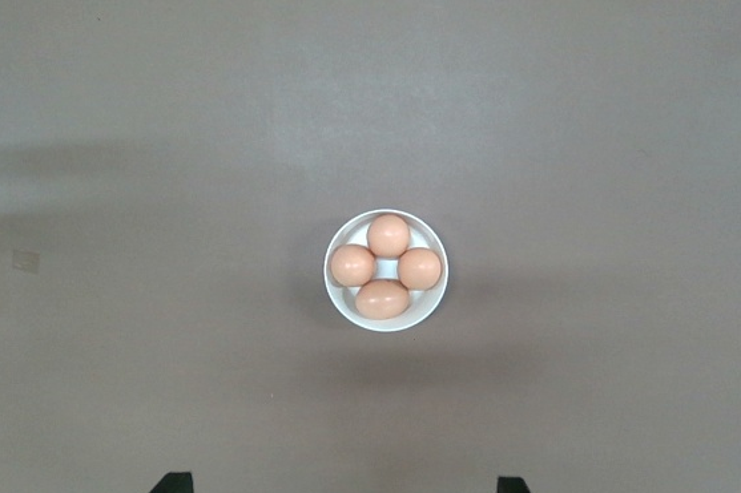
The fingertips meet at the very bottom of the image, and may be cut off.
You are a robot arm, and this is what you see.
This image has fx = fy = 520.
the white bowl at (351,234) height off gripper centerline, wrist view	Up by 8 cm.
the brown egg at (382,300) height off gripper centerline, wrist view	Up by 2 cm.
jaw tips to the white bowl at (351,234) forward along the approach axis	37 cm.
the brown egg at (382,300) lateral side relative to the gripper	Right.
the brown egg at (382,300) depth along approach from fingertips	34 cm.
